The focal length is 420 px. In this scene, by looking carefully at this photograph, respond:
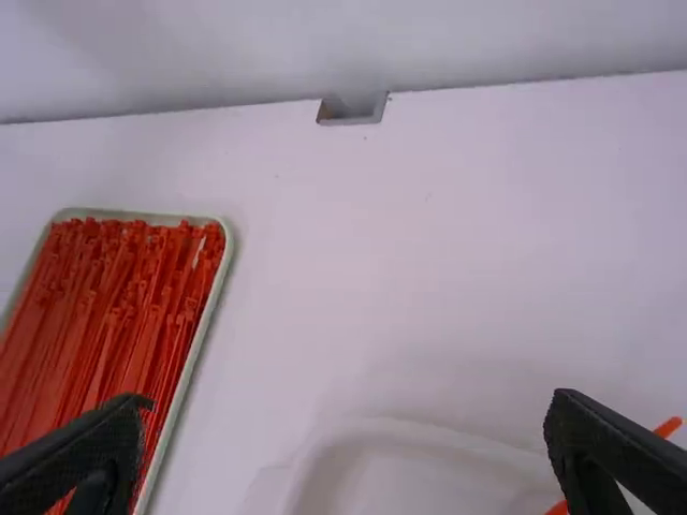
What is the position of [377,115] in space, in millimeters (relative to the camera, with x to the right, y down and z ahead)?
(28, -127, 363)

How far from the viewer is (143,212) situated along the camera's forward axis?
40.9cm

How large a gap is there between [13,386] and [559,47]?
1.807 feet

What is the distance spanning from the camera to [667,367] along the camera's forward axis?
0.223m

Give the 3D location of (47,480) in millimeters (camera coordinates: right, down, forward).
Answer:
(-47, 35, 66)

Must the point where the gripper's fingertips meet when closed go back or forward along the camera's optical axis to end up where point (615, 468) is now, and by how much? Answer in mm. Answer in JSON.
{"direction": "back", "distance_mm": 24}

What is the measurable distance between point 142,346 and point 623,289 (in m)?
0.344

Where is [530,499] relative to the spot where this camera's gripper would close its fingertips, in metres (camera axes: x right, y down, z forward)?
(0.097, 0.090, 0.125)

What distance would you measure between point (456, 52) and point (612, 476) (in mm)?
336

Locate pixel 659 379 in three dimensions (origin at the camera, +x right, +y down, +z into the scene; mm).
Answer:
(168, 62, 222)

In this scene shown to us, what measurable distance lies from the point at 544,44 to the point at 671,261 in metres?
0.179

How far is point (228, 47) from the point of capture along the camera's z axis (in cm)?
39.3

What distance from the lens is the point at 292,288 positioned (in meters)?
0.329

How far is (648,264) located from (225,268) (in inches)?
11.66

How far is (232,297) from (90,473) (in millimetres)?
274

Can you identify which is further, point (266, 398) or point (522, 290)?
point (266, 398)

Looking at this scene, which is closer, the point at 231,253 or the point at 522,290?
the point at 522,290

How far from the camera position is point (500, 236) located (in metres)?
0.283

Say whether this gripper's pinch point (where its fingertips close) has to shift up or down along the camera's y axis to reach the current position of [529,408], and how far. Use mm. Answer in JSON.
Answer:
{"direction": "down", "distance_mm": 49}

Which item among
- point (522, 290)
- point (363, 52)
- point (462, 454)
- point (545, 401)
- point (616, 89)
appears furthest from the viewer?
point (363, 52)

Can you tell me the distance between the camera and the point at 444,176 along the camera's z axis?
31.6 cm

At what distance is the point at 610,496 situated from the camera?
80 mm

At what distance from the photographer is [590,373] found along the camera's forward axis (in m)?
0.234

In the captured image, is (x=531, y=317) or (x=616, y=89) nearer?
(x=531, y=317)

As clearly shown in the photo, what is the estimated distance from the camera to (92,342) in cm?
36.7

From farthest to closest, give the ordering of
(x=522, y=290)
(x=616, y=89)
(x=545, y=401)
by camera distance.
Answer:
(x=616, y=89)
(x=522, y=290)
(x=545, y=401)

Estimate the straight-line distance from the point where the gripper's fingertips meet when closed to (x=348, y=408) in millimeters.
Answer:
193
